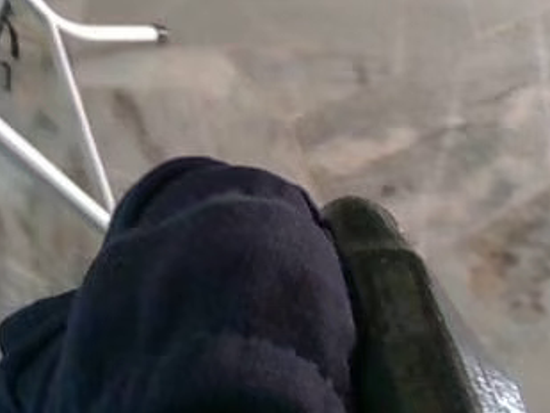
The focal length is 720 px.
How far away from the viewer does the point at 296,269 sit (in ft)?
0.216

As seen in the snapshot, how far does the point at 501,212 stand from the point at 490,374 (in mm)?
1058

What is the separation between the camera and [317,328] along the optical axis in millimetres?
63

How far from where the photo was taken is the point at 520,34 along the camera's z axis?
4.447 ft

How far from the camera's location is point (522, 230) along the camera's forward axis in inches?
41.78

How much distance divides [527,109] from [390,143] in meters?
0.262

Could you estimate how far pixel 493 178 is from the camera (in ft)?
3.669

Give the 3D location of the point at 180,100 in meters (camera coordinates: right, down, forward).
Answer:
(-0.152, -0.169, 1.155)

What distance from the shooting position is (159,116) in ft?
3.698

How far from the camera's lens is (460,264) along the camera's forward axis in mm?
1010

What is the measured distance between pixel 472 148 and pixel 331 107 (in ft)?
0.756

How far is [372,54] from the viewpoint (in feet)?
4.183

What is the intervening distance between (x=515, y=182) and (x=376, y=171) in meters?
0.213

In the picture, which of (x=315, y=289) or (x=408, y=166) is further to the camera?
(x=408, y=166)

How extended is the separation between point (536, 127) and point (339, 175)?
35.8cm

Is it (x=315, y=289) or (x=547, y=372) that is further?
(x=547, y=372)

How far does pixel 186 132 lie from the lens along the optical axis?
3.644 ft

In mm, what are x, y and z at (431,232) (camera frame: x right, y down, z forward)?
(221, 37, 1041)

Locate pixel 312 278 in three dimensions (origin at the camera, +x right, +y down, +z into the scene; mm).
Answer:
(3, 7, 66)

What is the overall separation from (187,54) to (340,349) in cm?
120.5
